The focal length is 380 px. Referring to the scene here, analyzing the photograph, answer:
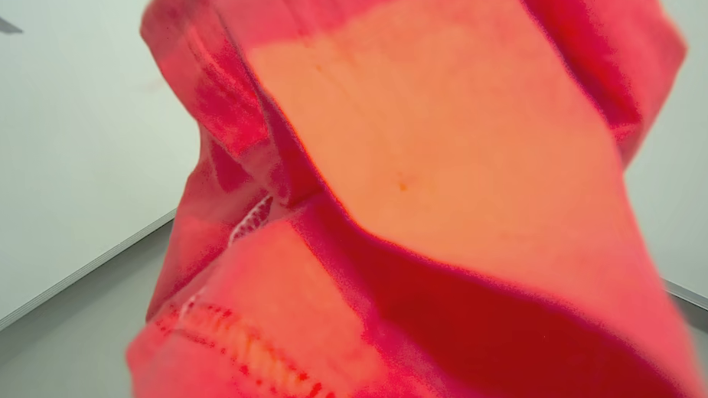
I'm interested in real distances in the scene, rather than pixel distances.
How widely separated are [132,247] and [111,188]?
17.5cm

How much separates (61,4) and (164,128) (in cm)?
22.1

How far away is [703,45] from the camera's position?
0.426 meters

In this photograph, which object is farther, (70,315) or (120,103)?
(70,315)

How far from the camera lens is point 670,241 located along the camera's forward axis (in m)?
0.561

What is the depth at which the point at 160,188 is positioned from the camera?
23.90 inches

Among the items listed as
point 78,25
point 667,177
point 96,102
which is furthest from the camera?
point 667,177

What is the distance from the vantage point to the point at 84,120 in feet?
1.488

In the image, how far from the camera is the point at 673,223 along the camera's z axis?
0.547 meters

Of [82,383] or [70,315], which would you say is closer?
[82,383]

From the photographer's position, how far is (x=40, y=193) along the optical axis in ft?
1.465

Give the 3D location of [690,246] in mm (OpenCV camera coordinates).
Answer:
(461, 65, 551)

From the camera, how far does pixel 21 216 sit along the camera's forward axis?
1.444 feet

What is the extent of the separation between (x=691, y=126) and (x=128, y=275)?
33.19 inches

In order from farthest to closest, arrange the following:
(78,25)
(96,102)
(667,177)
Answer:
1. (667,177)
2. (96,102)
3. (78,25)

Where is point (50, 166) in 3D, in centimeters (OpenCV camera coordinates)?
(-39.5, -4.1, 44.4)

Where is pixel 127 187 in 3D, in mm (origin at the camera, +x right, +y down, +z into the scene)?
(-354, -16, 553)

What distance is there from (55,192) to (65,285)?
170mm

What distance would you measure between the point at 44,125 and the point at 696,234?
0.861m

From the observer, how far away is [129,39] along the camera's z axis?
45.3 cm

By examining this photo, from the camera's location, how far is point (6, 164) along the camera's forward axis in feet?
1.310

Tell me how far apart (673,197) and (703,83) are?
6.17 inches

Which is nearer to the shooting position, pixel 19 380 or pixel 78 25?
pixel 78 25
